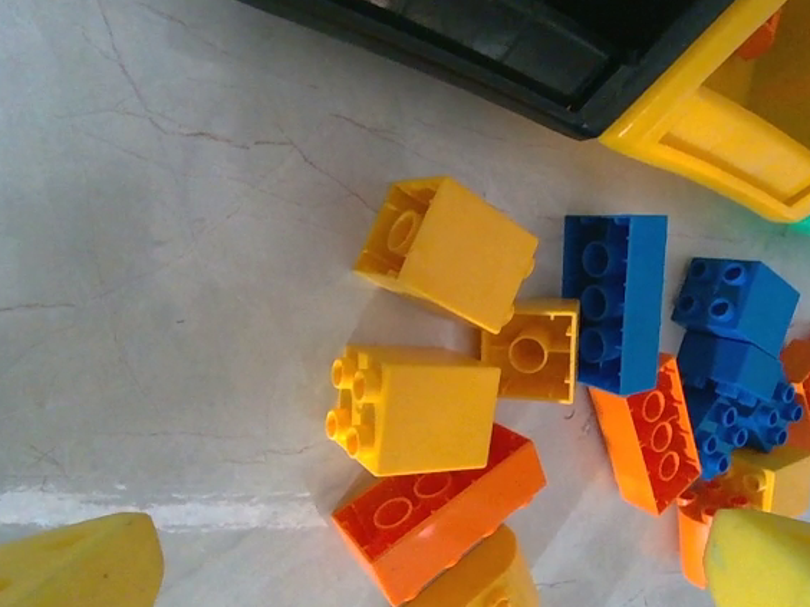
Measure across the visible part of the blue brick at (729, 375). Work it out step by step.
Actual span ≈ 2.5 cm
Edge pixels: (723, 395), (740, 342)
Span in the image = √((740 - 723)² + (395 - 342)²) = 56 px
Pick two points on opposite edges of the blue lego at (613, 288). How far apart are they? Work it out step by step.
Actual span ≈ 6.3 cm
Edge pixels: (610, 390), (616, 215)
Span in the image = √((616 - 610)² + (390 - 215)²) = 175 px
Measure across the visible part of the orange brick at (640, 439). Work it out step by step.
Actual span ≈ 3.7 cm
Edge pixels: (608, 450), (689, 425)
Span in the image = √((689 - 608)² + (450 - 425)²) = 85 px
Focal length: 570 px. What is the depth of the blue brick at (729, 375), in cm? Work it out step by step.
Distance from the camera = focal length × actual span / span in the image = 570 × 2.5 / 56 = 25.4 cm
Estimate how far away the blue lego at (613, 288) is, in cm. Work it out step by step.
Distance from the camera = focal length × actual span / span in the image = 570 × 6.3 / 175 = 20.5 cm
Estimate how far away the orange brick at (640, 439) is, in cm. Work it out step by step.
Distance from the camera = focal length × actual span / span in the image = 570 × 3.7 / 85 = 24.8 cm
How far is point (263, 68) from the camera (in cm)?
15.2
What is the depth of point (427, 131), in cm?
18.0
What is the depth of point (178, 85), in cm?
14.3
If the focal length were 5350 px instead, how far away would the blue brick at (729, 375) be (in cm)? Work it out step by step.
Distance from the camera = focal length × actual span / span in the image = 5350 × 2.5 / 56 = 238.8 cm
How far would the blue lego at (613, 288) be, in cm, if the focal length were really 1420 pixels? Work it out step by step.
Distance from the camera = focal length × actual span / span in the image = 1420 × 6.3 / 175 = 51.1 cm
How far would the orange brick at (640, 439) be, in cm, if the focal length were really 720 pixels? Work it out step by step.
Distance from the camera = focal length × actual span / span in the image = 720 × 3.7 / 85 = 31.3 cm
